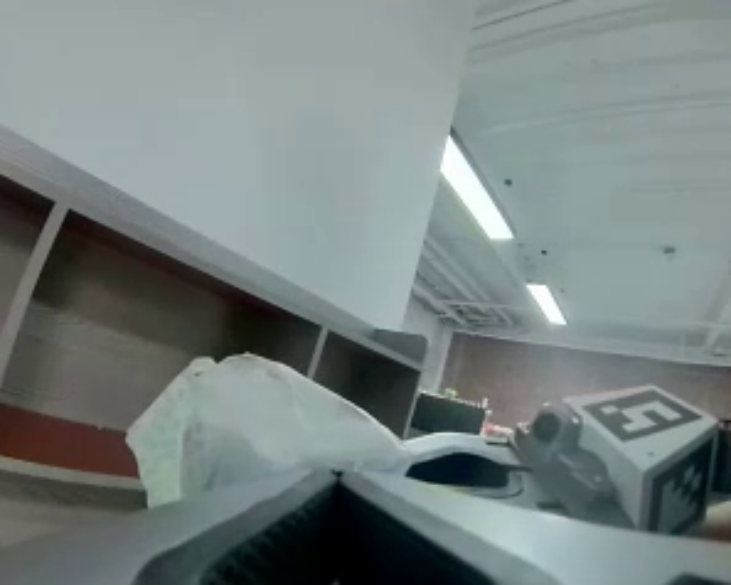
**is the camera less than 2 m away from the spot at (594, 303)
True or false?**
false

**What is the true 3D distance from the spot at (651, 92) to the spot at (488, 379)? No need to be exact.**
Straight line: 4.3 m.

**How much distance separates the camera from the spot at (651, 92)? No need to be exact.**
That's 1.6 m.

